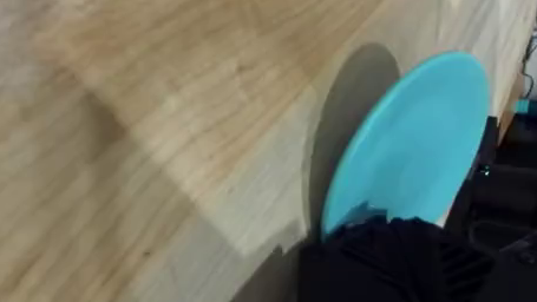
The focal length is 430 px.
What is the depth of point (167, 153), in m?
0.104
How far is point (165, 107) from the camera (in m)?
0.101
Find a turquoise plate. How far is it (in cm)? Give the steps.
Position in the image: (411, 151)
Opposite edges: (378, 213), (464, 53)
Span in pixels = √((464 − 378)² + (213 − 53)²) = 182 px
Physical span ≈ 7.5 cm
Depth = focal length × physical span / span in pixels = 430 × 7.5 / 182 = 17.7 cm
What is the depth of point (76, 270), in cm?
8.9
